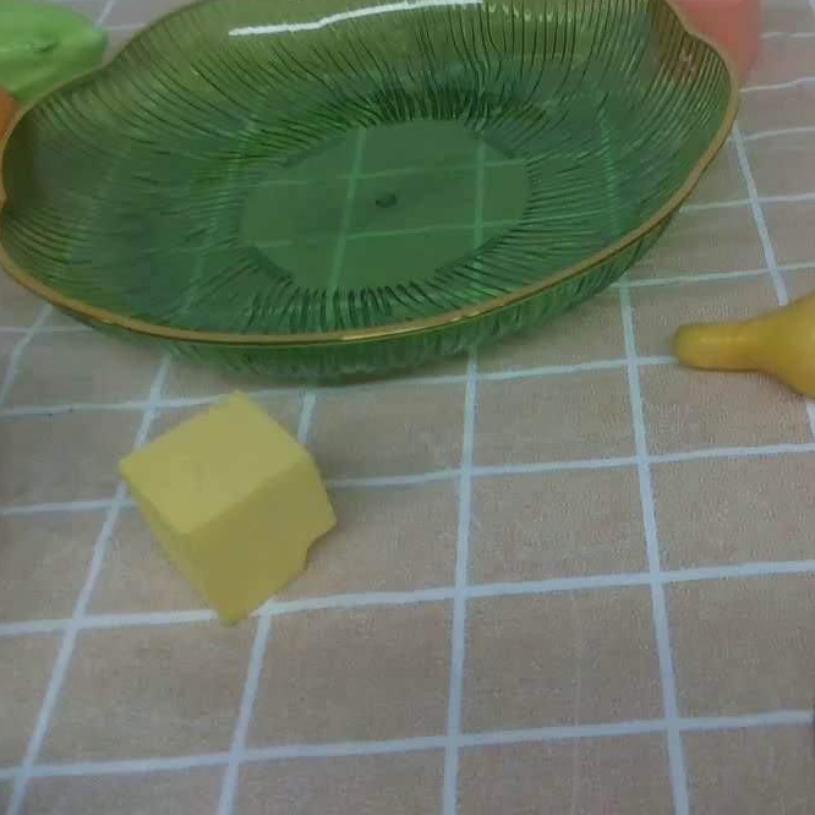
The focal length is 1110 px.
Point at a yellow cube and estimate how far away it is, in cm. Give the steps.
Position in the image: (225, 486)
Opposite edges: (187, 421), (286, 583)
Apparent size = sqrt((286 - 187)^2 + (583 - 421)^2) = 190 px
Real size: about 4.6 cm
Depth = focal length * real size / apparent size = 1110 * 4.6 / 190 = 26.9 cm
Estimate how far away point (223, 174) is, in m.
0.43
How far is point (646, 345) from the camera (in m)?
0.33
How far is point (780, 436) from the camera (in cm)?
29.9
